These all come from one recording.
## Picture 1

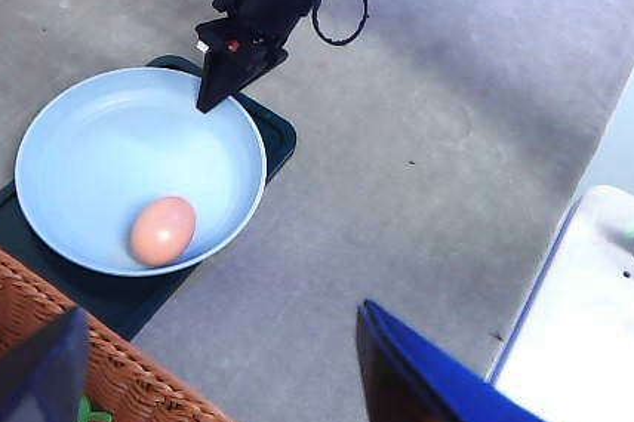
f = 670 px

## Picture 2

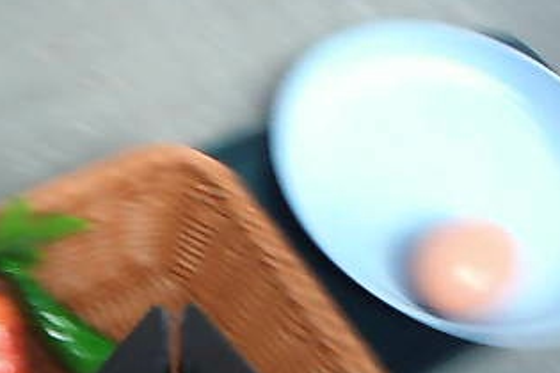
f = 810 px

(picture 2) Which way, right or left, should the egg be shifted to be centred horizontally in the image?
left

